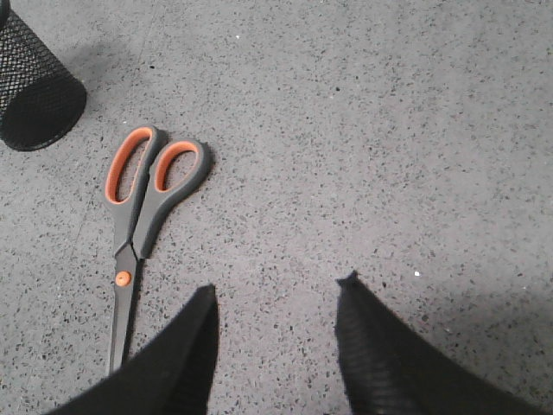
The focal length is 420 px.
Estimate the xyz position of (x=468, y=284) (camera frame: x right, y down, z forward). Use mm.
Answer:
(104, 47, 235)

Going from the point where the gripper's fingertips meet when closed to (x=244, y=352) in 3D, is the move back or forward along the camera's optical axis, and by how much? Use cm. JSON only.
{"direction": "forward", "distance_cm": 12.8}

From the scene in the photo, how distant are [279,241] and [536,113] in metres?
0.184

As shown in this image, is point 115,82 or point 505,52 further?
point 115,82

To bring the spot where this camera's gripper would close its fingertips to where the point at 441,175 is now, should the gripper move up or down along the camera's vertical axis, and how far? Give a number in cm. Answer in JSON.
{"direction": "up", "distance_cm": 4.7}

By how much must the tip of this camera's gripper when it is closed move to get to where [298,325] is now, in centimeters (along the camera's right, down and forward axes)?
(1.0, 4.2, 12.8)

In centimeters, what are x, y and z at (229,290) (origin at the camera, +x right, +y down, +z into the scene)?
(-3.1, 5.7, 26.4)

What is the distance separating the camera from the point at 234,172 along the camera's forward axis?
30.6cm

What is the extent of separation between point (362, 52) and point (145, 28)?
0.696ft

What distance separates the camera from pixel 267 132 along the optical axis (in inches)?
12.44

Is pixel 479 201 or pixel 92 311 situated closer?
pixel 479 201

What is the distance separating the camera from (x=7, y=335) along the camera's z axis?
28.3cm

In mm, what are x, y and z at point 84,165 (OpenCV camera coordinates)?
(-156, -26, 340)

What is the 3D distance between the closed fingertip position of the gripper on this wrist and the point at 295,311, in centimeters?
13.6

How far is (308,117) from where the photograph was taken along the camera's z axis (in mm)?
314

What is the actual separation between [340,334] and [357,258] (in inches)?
5.83

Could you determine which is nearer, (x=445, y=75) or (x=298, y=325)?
(x=298, y=325)

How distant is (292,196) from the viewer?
285mm

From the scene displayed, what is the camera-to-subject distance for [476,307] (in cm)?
22.9

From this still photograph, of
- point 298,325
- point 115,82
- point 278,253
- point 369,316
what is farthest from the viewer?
point 115,82

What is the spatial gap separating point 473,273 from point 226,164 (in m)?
0.177

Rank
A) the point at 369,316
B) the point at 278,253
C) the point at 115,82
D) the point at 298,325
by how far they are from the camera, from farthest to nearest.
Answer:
the point at 115,82 > the point at 278,253 > the point at 298,325 > the point at 369,316

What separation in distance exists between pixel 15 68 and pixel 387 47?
282 mm

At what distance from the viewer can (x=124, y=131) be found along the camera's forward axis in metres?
0.349

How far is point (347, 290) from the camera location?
0.346ft

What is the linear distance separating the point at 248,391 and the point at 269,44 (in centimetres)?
26.9

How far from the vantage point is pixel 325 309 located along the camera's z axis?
0.807 feet
